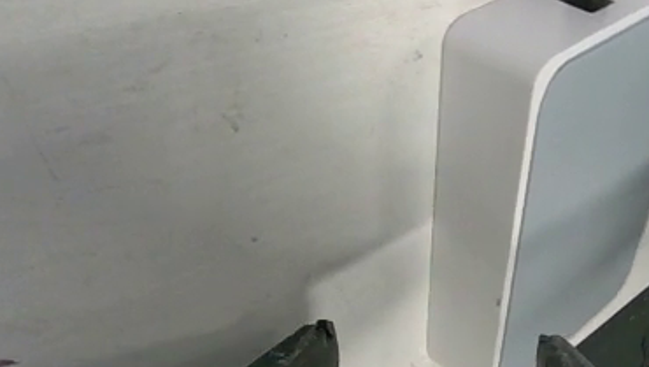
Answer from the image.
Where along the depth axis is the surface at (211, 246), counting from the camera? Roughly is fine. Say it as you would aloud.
Thirteen centimetres.

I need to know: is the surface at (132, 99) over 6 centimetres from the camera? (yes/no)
Yes.

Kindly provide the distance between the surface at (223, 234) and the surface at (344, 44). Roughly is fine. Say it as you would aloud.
Four centimetres.

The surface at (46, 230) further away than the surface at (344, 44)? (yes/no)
No.

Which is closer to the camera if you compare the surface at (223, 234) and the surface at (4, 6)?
The surface at (4, 6).

